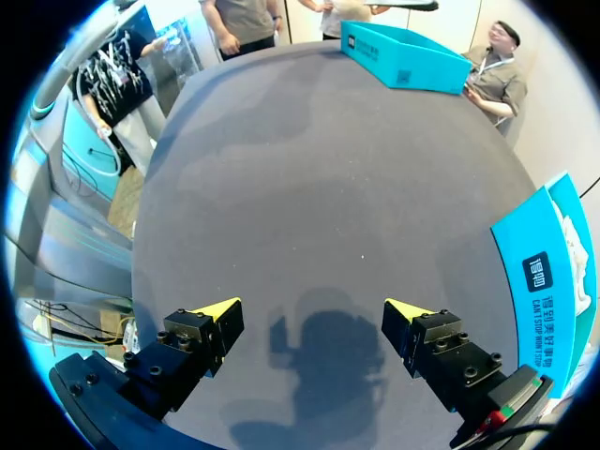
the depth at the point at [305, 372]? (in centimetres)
19.2
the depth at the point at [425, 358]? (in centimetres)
6.1
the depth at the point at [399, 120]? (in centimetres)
33.4
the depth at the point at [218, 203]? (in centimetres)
28.4
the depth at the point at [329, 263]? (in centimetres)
24.0
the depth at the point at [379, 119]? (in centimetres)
33.5
